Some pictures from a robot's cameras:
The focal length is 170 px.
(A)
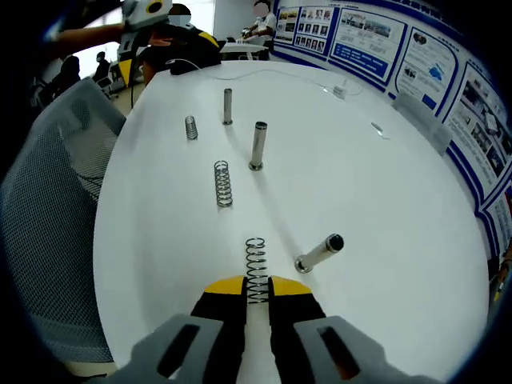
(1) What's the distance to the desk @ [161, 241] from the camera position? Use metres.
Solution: 0.134
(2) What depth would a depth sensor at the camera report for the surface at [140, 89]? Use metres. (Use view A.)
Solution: 2.410
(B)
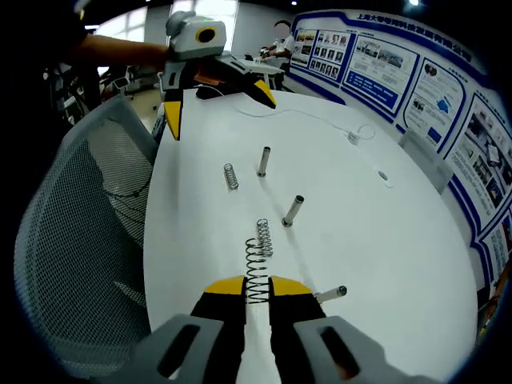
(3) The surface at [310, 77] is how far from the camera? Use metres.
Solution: 2.892
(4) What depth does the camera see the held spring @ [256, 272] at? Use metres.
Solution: 0.198
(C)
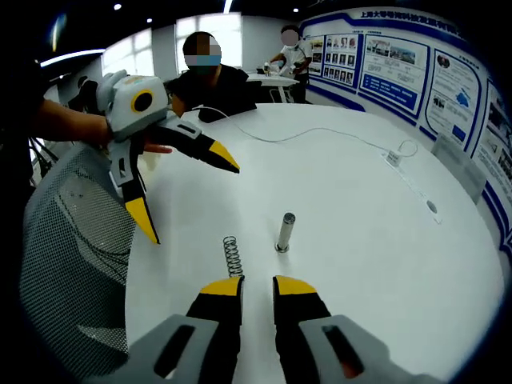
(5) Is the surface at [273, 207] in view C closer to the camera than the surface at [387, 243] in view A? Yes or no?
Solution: no
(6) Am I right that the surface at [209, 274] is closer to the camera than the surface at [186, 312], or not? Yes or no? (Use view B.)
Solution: no
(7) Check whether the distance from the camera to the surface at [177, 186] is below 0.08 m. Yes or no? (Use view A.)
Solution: no
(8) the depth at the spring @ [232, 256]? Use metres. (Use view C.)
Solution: 0.177
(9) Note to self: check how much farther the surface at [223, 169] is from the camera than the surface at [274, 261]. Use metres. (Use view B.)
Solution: 0.095
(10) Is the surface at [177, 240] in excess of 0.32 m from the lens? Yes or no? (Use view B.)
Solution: no
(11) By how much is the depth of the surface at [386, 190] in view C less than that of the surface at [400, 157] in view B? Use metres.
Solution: 0.319
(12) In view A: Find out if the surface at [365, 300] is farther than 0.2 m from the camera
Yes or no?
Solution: no
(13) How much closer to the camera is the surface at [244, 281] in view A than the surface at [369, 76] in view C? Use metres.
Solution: 1.537
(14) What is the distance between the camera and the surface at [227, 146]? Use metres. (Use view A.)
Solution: 0.215
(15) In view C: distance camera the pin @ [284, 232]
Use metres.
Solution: 0.164
